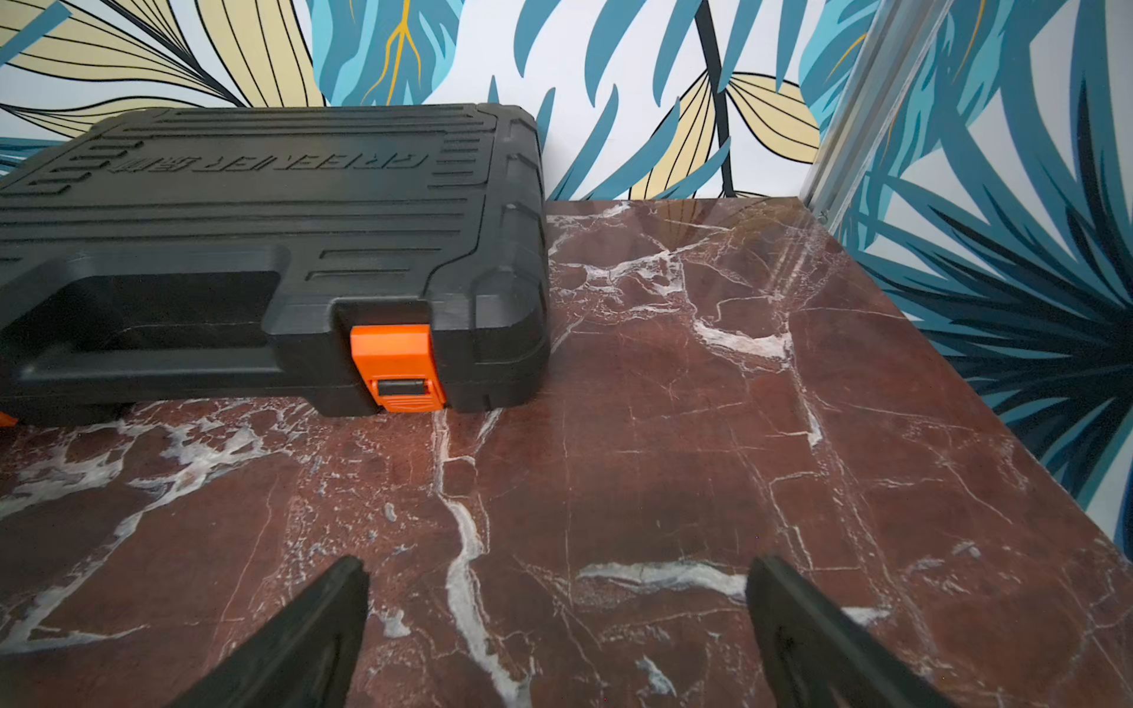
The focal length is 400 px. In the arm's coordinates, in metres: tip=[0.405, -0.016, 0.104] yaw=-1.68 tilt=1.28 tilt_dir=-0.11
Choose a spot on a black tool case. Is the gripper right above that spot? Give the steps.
Black tool case: at (206, 239)
Spot straight below the gripper: (557, 664)
Offset right in the picture ≈ -0.190 m
Offset up in the picture ≈ 0.155 m
Picture right, in the arm's axes = (cos(yaw), sin(yaw)) = (cos(-1.68), sin(-1.68)) = (-0.109, -0.994)
Picture up, in the arm's axes = (-sin(yaw), cos(yaw)) = (0.994, -0.109)
Move = offset right × picture right + offset up × picture up = -0.190 × (-0.109, -0.994) + 0.155 × (0.994, -0.109) = (0.175, 0.172) m
Target = tip + move = (0.405, -0.016) + (0.175, 0.172) = (0.580, 0.156) m
Distance to move = √(0.175² + 0.172²) = 0.245 m
Lined up (within 0.02 m)? 0.245 ≥ 0.02, so no
